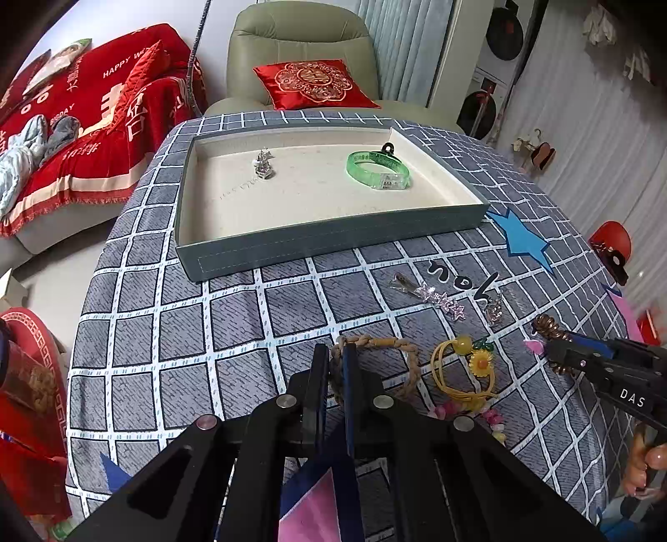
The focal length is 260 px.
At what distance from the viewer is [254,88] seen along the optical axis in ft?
2.703

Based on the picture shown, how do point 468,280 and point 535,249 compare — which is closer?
point 468,280

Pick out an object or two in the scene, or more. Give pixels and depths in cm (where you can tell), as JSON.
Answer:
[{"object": "red blanket", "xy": [96, 125]}, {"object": "grey tray", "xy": [313, 238], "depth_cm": 17.7}, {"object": "grid-patterned table", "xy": [167, 334], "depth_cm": 14.0}, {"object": "tan braided rope bracelet", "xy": [377, 359]}]

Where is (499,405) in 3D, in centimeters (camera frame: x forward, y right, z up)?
(13.7, 11.2, -8.3)

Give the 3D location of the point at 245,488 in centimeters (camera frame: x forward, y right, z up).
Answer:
(4.1, -2.0, -4.5)

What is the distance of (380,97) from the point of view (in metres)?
1.166

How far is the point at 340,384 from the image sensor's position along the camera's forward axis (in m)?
0.133

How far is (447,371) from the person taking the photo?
150 mm

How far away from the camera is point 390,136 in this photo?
0.350m

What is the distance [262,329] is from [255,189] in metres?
0.151

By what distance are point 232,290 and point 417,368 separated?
13.1 centimetres

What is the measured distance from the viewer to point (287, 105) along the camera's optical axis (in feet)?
2.444

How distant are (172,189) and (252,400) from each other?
0.243 m

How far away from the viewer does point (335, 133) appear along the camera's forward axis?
1.048ft

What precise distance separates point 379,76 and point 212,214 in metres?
1.486

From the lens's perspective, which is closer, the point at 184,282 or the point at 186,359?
the point at 186,359

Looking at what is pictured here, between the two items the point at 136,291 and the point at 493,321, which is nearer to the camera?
the point at 136,291

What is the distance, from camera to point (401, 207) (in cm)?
25.0
